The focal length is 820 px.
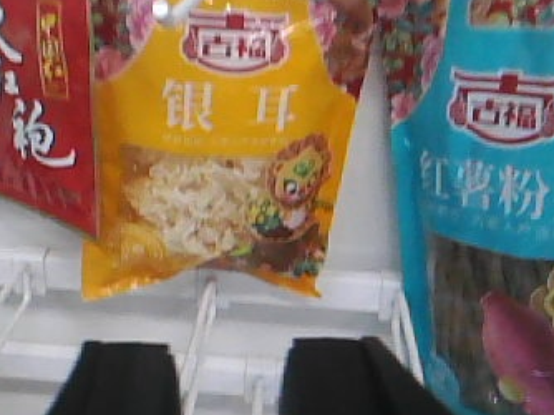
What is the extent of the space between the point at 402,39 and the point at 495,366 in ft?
0.739

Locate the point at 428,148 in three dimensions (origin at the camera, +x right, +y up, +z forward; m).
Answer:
(0.099, 0.039, 0.545)

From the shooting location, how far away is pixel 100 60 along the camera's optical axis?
1.642 ft

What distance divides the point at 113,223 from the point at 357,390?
1.518 feet

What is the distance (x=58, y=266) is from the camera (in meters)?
0.631

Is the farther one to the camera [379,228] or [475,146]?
[379,228]

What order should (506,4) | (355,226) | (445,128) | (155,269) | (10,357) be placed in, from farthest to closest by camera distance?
(10,357) → (355,226) → (155,269) → (445,128) → (506,4)

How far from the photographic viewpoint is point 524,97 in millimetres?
491

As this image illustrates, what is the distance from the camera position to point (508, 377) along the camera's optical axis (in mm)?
556

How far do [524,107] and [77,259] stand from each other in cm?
34.6

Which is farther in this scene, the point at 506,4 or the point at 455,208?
the point at 455,208

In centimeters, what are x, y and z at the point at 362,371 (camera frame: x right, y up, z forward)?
(1.1, -2.1, 10.9)

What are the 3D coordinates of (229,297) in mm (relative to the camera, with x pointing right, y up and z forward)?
(-37, -70, 635)

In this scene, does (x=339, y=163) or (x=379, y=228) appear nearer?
(x=339, y=163)

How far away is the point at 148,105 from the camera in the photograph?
1.672ft

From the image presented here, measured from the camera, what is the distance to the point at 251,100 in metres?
0.514

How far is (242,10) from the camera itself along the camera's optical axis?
0.498 metres

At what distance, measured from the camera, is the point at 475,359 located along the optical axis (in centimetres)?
57.1

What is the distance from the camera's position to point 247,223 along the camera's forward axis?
1.832 ft

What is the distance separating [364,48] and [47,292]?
0.332 meters

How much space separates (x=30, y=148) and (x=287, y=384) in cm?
47.1

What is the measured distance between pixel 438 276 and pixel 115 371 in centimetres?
48.6

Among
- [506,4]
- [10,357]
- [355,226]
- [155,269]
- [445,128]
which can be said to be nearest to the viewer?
[506,4]
